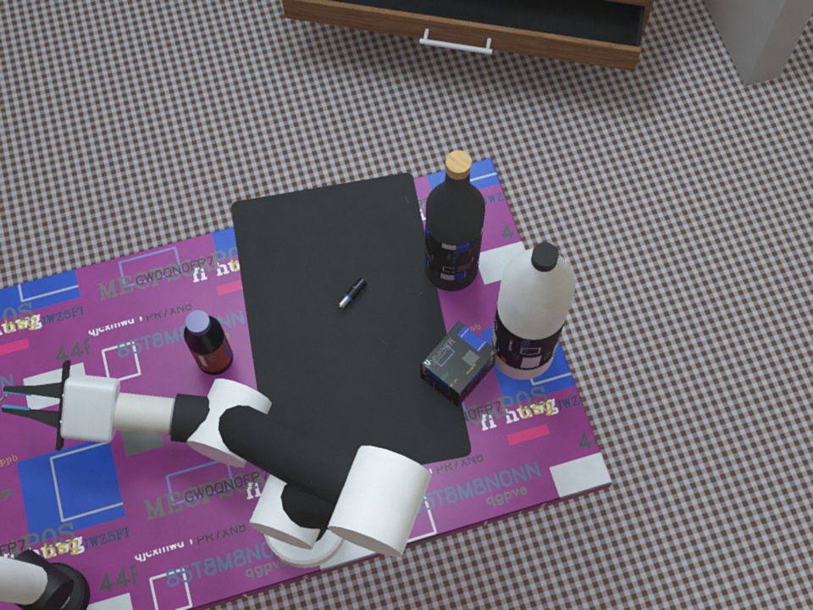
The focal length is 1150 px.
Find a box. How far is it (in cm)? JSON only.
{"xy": [458, 363], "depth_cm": 150.7}
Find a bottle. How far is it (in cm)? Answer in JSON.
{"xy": [207, 343], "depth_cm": 147.1}
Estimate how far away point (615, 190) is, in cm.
250.1
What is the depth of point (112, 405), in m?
1.428
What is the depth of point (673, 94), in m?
2.592
